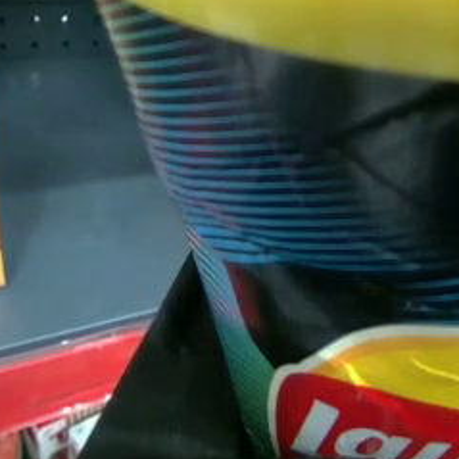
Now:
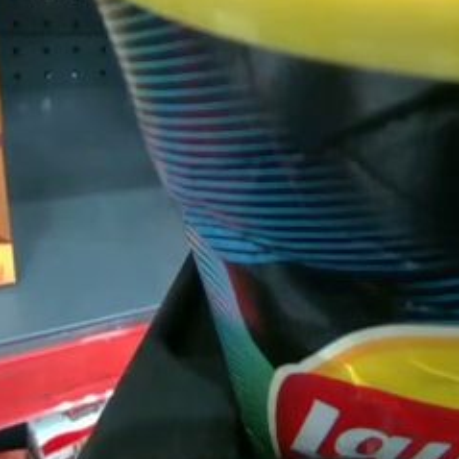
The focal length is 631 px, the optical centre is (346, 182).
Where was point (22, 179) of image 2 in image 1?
[10, 166]
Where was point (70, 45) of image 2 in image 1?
[59, 13]
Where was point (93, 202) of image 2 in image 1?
[85, 193]
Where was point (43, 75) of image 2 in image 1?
[31, 46]
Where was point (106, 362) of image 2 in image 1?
[100, 368]
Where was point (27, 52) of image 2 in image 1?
[14, 22]
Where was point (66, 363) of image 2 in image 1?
[59, 371]
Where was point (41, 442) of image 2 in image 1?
hidden
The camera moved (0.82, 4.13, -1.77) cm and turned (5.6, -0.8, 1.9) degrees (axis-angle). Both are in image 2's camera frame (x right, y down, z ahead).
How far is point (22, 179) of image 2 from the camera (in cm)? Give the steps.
Same point in image 1: (10, 166)
Lens distortion: small
Corrected for the turn = (10, 166) rotated by (-5.6, 0.8, -1.9) degrees = (21, 239)
Parallax in y = 239 - 179 = 60 px
Pixels from centre = 239 - 182 = 57 px
Depth = (focal length · move down - pixels from centre · move ahead) / parallax = (631 · 4.13 - 57 · (-1.77)) / 60 = (2606.03 - (-100.89)) / 60 = 2706.92 / 60 = 45.1 cm
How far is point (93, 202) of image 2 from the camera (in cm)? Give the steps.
Same point in image 1: (85, 193)
Lens distortion: small
Corrected for the turn = (85, 193) rotated by (-5.6, 0.8, -1.9) degrees = (95, 263)
Parallax in y = 263 - 202 = 61 px
Pixels from centre = 263 - 182 = 81 px
Depth = (focal length · move down - pixels from centre · move ahead) / parallax = (631 · 4.13 - 81 · (-1.77)) / 61 = (2606.03 - (-143.37)) / 61 = 2749.4 / 61 = 45.1 cm
